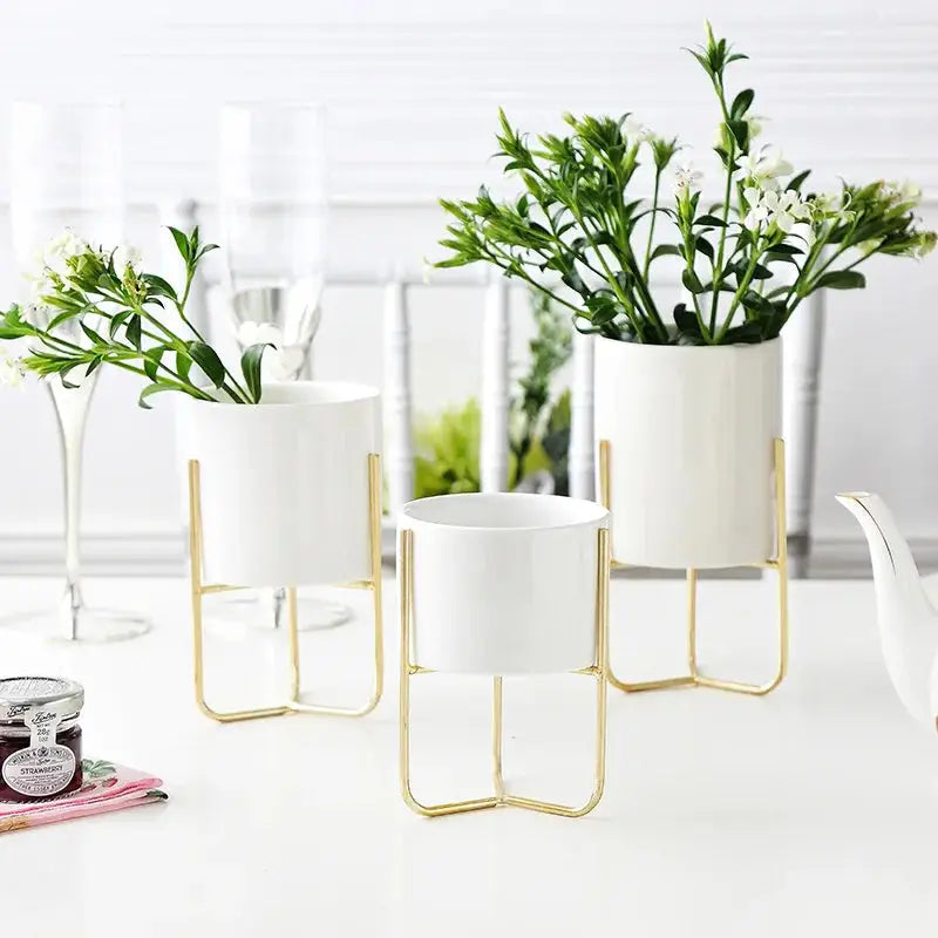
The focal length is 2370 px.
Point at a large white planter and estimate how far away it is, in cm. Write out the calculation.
Position in the image: (691, 450)
Opposite edges: (681, 347), (700, 568)
Span in pixels = √((700 - 681)² + (568 - 347)²) = 222 px
Real span ≈ 11.1 cm
Distance = focal length · real span / span in pixels = 2370 · 11.1 / 222 = 118.5 cm
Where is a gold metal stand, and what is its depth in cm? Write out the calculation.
Position in the image: (496, 704)
Opposite edges: (494, 807), (602, 528)
Span in pixels = √((602 - 494)² + (807 - 528)²) = 299 px
Real span ≈ 13.2 cm
Distance = focal length · real span / span in pixels = 2370 · 13.2 / 299 = 104.6 cm
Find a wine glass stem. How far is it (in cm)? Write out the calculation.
Position in the image: (73, 493)
Opposite edges: (73, 389), (73, 638)
Span in pixels = 638 - 389 = 249 px
Real span ≈ 14.3 cm
Distance = focal length · real span / span in pixels = 2370 · 14.3 / 249 = 136.1 cm
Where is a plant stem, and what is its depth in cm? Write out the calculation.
Position in the image: (727, 191)
Opposite edges: (711, 332), (720, 79)
Span in pixels = √((720 - 711)² + (332 - 79)²) = 253 px
Real span ≈ 12.5 cm
Distance = focal length · real span / span in pixels = 2370 · 12.5 / 253 = 117.1 cm
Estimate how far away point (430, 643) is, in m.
1.038
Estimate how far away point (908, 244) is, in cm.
118.6
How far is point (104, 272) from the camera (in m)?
1.127
